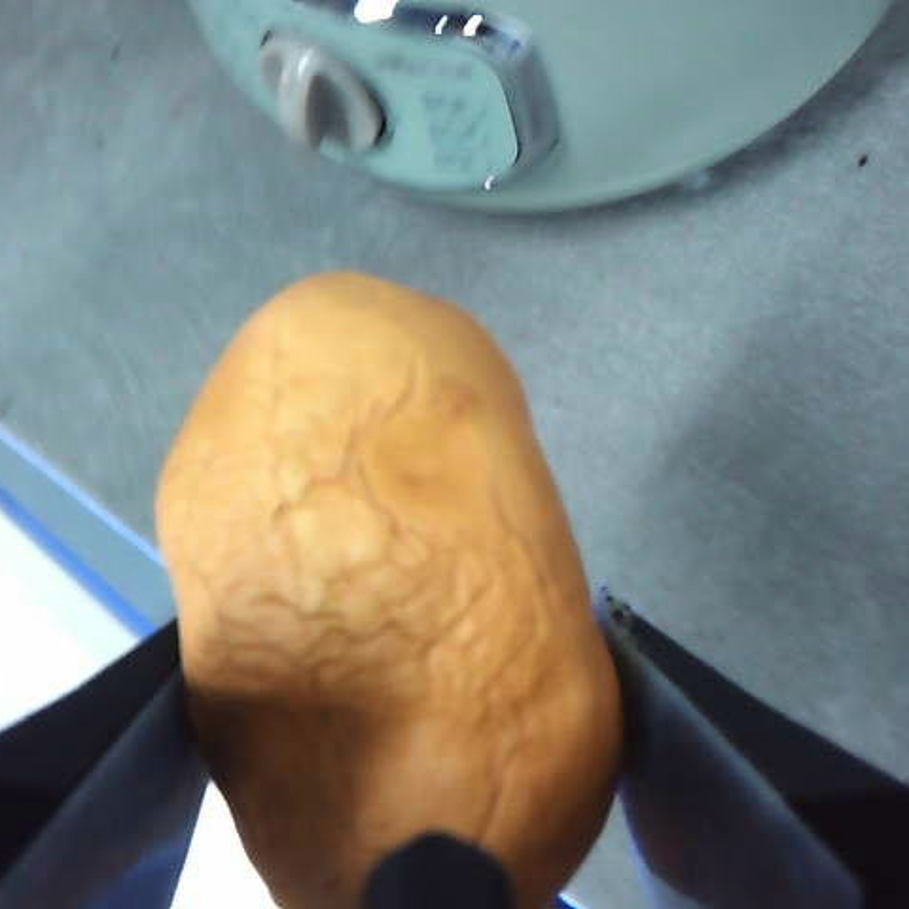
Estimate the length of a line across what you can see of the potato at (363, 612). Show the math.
True size: about 4.8 cm
Endpoints: (184, 670), (575, 544)
Size in the image = sqrt((575 - 184)^2 + (670 - 544)^2) = 411 px
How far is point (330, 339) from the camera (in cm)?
10.2
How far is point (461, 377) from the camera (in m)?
0.103
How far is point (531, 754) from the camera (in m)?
0.087
